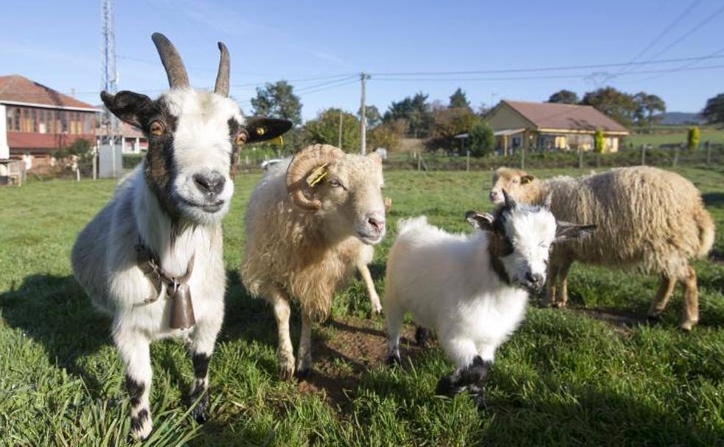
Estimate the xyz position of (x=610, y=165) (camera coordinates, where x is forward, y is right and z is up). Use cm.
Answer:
(2927, 1543, 359)

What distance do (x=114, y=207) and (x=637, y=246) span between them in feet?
17.4

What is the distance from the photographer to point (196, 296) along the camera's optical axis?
3.17 m

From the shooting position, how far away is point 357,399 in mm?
3328

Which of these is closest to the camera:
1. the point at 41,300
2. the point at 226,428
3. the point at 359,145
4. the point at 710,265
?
the point at 226,428

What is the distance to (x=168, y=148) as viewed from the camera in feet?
8.39

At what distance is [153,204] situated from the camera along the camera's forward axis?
2822 millimetres

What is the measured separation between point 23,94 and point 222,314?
1792 inches

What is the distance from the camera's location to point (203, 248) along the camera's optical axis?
317cm

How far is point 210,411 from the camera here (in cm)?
331

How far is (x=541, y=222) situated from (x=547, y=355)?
51.7 inches

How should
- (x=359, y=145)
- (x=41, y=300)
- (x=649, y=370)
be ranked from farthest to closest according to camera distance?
1. (x=359, y=145)
2. (x=41, y=300)
3. (x=649, y=370)

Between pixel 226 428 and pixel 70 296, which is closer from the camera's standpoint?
pixel 226 428

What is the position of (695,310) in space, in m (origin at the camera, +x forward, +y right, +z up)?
(4.76, 3.37, -0.88)

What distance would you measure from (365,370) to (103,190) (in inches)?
846

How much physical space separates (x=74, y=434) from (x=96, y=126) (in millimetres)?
52829

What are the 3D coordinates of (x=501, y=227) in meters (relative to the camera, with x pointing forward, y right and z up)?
(3.43, 1.01, -0.03)

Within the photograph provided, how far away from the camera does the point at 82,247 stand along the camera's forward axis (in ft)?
13.7

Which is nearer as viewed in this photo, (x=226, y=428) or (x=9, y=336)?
(x=226, y=428)

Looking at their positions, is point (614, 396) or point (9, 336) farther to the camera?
point (9, 336)

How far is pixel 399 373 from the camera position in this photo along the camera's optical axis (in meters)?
3.63

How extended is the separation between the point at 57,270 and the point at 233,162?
17.7 feet

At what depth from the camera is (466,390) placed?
128 inches
